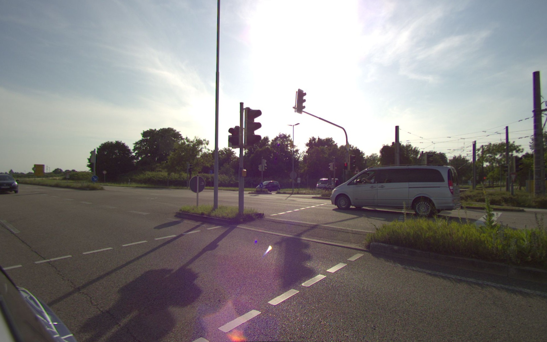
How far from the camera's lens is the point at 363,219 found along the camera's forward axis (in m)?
9.17

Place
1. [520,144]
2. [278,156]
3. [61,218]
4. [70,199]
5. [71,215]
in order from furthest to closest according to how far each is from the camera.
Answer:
[278,156], [520,144], [70,199], [71,215], [61,218]

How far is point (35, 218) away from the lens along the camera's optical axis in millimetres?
9587

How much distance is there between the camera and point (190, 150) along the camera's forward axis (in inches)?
1841

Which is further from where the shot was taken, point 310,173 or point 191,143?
point 310,173

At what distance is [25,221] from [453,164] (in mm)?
14407

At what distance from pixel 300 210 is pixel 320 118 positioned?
883 centimetres

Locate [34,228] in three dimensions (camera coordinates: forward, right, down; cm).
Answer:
(777, -643, 157)

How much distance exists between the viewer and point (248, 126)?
8465mm

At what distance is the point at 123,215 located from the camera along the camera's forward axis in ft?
33.5

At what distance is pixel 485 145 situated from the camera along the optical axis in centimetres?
5263

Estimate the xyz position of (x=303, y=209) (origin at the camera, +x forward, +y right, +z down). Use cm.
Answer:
(1224, 149, 165)

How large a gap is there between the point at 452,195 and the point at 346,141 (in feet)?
40.4

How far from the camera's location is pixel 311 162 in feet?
218

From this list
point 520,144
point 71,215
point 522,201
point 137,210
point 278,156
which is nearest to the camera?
point 71,215

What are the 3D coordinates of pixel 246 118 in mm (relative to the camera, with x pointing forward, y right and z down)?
(8334, -673, -1482)

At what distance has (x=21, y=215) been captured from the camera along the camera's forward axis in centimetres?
1054

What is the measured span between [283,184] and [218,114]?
51524 millimetres

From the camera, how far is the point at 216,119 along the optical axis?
9.48m

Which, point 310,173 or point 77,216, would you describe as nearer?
point 77,216

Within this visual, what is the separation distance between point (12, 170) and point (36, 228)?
72.4m

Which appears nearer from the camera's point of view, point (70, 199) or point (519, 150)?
point (70, 199)

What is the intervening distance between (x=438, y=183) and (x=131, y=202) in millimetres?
14029
